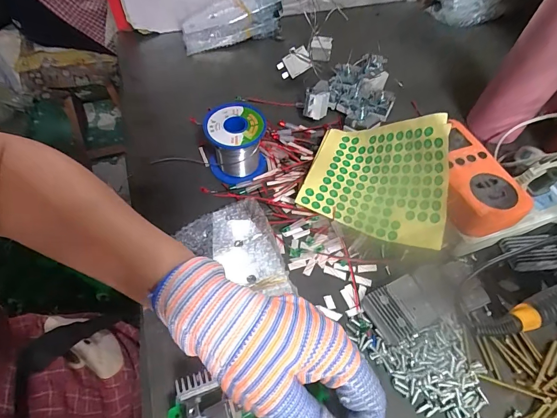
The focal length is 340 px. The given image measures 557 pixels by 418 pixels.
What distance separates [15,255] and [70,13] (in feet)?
2.168

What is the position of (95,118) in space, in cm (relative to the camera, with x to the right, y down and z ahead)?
(-88.5, -43.8, 165.4)

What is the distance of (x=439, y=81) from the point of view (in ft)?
1.816

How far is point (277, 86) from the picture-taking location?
1.642 feet

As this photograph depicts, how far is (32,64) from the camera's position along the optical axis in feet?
3.212

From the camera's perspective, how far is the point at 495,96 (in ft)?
1.374

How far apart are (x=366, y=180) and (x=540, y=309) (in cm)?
20.3

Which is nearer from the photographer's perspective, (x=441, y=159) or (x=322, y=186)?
(x=441, y=159)

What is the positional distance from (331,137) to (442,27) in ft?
1.244

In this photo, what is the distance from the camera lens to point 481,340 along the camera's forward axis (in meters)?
0.301

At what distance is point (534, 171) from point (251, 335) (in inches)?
12.32

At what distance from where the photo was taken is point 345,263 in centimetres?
33.7

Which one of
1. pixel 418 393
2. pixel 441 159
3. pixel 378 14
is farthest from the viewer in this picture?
pixel 378 14

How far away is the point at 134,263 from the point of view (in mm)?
203

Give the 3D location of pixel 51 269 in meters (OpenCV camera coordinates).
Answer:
(-0.557, 0.147, 0.841)

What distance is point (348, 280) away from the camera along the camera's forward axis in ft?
1.085

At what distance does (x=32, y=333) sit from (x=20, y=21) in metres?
0.992

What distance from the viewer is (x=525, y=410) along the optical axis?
0.276 m

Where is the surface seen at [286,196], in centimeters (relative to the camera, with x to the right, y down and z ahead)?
(0.9, -1.4, 38.6)

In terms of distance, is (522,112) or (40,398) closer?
(40,398)

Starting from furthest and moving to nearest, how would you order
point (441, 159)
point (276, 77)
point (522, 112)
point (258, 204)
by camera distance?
point (276, 77), point (522, 112), point (258, 204), point (441, 159)

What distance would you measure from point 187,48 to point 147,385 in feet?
1.565
